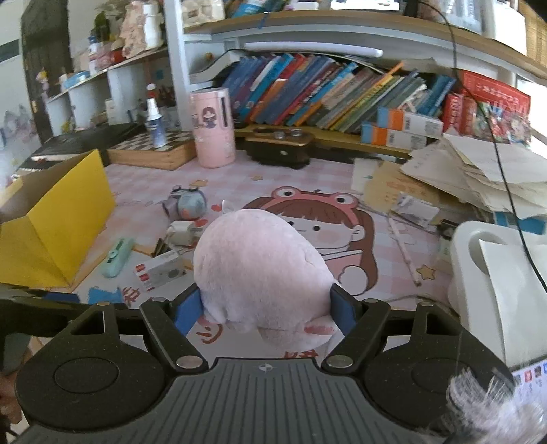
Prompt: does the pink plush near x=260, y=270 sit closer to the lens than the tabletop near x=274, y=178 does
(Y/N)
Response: Y.

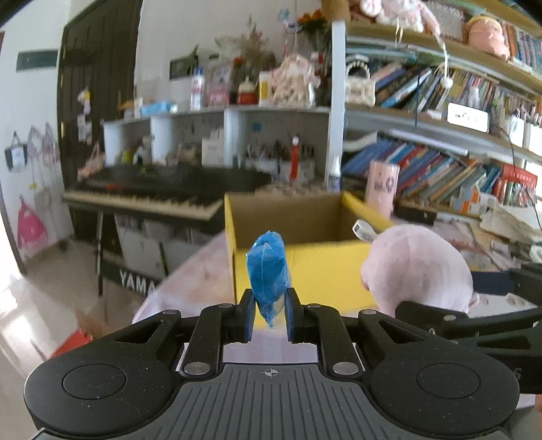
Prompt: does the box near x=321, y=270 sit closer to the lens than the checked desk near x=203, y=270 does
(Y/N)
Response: Y.

